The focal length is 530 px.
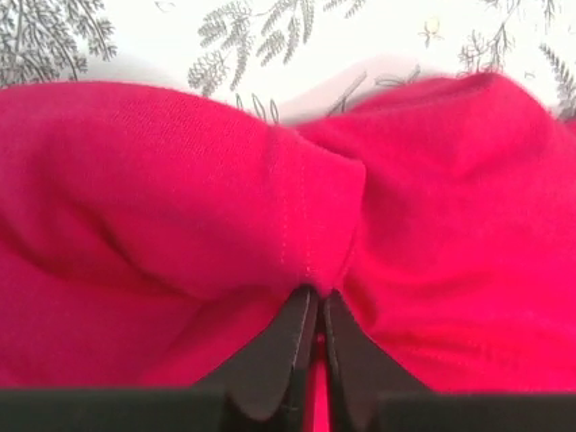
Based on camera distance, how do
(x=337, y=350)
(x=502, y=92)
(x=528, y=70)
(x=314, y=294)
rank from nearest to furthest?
(x=337, y=350) → (x=314, y=294) → (x=502, y=92) → (x=528, y=70)

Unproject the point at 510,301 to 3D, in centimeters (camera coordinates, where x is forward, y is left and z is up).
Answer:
(16.5, -7.1, -2.8)

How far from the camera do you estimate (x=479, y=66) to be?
7.64 inches

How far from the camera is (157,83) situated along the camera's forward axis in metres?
0.158

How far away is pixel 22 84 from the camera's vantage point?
0.147 meters

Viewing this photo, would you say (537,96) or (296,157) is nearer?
(296,157)

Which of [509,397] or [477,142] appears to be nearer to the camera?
[509,397]

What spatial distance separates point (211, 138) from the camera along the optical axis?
0.133m

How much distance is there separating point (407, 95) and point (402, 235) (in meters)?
0.050

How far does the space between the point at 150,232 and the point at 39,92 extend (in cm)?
4.4

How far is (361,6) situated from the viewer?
0.173 metres

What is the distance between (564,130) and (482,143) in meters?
0.038

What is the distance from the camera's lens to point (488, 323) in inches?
6.43

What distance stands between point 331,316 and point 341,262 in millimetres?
29

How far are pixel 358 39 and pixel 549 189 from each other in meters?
0.078

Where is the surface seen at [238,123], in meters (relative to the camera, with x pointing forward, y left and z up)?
(0.138, 0.012, 0.024)

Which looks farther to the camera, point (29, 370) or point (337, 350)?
point (29, 370)

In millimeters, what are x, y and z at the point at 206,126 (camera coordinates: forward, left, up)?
(134, 20, 22)

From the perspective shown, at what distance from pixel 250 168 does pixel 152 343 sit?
0.061 m

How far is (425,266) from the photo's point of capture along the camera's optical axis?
0.155 meters

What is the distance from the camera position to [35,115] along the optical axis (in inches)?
5.15

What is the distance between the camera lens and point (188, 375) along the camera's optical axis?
0.141 m

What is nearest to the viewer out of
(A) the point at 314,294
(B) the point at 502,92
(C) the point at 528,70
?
(A) the point at 314,294
